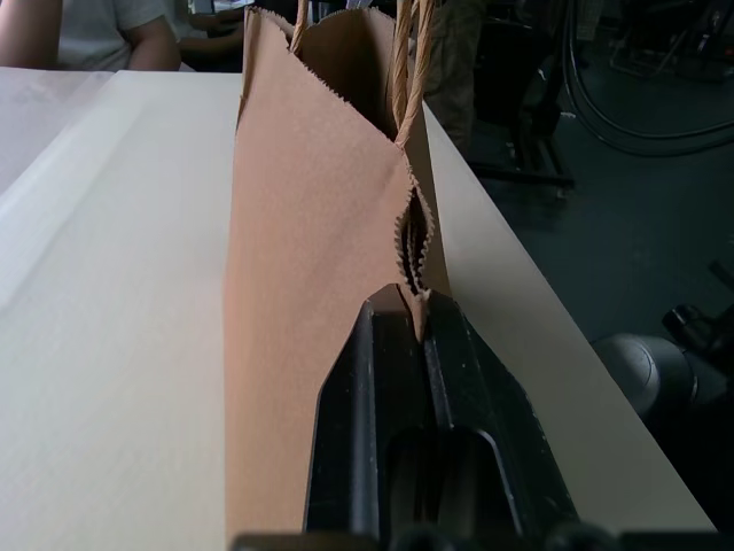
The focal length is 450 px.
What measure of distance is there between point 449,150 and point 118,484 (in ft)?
1.177

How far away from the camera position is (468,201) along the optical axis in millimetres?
342

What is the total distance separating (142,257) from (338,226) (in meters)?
0.213

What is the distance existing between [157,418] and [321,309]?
0.415ft

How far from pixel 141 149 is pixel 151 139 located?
0.021 metres

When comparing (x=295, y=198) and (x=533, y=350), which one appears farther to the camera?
(x=533, y=350)

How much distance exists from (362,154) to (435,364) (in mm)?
51

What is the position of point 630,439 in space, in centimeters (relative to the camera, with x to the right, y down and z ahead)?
(11.3, 7.0, 19.4)

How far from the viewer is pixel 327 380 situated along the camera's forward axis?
67mm

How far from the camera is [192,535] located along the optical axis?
0.513ft

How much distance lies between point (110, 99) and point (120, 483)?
0.457 meters

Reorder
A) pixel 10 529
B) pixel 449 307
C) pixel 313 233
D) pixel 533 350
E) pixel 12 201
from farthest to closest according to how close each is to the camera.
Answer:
pixel 12 201
pixel 533 350
pixel 10 529
pixel 313 233
pixel 449 307

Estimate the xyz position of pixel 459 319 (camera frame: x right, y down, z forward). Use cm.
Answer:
(1.5, 0.7, 7.5)

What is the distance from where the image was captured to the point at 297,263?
120mm

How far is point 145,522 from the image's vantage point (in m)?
0.158

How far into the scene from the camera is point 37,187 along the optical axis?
0.330 m

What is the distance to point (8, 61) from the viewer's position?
1.895 feet

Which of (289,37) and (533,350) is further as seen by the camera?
(533,350)

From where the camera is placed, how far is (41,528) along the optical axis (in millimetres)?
155

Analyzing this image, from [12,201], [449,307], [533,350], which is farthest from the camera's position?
[12,201]

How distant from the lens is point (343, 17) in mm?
161

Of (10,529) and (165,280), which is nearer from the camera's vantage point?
(10,529)

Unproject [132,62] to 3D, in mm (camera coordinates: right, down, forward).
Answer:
(-445, -405, 834)
